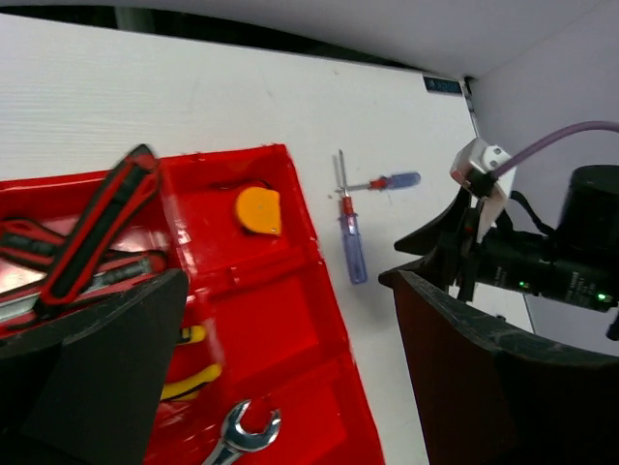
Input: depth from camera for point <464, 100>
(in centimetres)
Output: ~75.2 cm.
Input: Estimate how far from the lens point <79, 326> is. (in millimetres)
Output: ~88 mm.
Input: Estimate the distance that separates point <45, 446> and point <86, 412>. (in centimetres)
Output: ~1.0 cm.
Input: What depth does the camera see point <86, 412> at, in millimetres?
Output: ~84 mm.
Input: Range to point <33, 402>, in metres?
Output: ~0.068 m.
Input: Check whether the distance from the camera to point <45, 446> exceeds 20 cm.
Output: No.
